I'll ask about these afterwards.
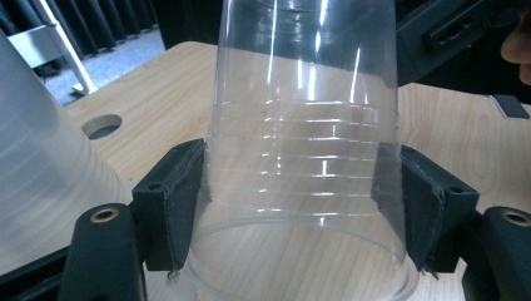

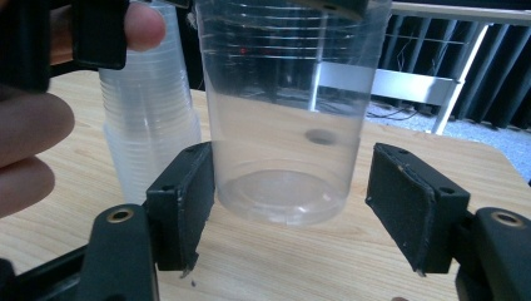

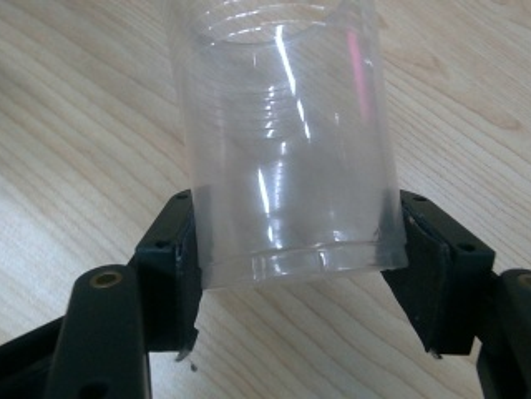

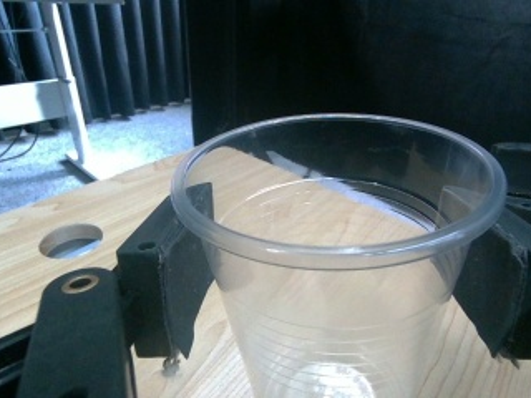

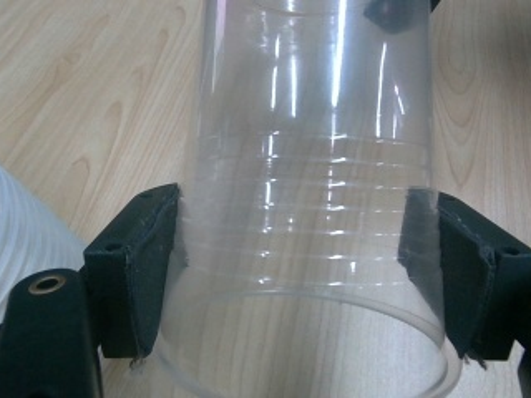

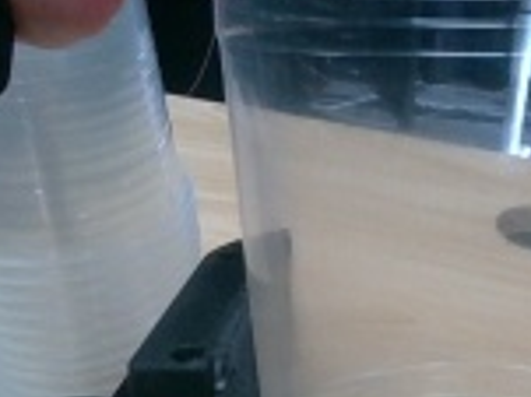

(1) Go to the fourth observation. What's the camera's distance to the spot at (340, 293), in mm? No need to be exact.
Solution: I'd say 63 mm.
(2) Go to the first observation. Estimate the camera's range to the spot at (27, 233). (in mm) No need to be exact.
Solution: Its depth is about 75 mm.
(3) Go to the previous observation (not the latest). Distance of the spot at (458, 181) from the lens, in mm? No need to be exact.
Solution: The spot at (458, 181) sits about 205 mm away.
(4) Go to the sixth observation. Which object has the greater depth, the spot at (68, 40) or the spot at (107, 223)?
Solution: The spot at (107, 223), I'd say.
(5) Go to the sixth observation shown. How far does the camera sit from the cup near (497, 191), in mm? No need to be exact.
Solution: The camera is 66 mm from the cup near (497, 191).
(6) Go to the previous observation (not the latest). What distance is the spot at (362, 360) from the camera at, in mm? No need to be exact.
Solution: Around 157 mm.
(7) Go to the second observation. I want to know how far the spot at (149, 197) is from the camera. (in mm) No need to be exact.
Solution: Around 68 mm.
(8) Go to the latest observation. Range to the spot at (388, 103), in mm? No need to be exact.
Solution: Roughly 66 mm from the viewpoint.
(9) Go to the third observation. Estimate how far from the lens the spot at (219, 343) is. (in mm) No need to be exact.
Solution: Depth: 146 mm.
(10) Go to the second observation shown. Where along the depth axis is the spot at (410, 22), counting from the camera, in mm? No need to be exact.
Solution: Around 1729 mm.
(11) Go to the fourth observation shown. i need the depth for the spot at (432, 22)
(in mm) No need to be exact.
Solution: That's 976 mm.
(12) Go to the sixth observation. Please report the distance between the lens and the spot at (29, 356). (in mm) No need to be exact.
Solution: The spot at (29, 356) sits about 209 mm away.
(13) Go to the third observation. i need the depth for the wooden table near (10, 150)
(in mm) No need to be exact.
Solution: Approximately 149 mm.
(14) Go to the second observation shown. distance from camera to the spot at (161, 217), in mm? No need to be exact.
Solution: I'd estimate 69 mm.
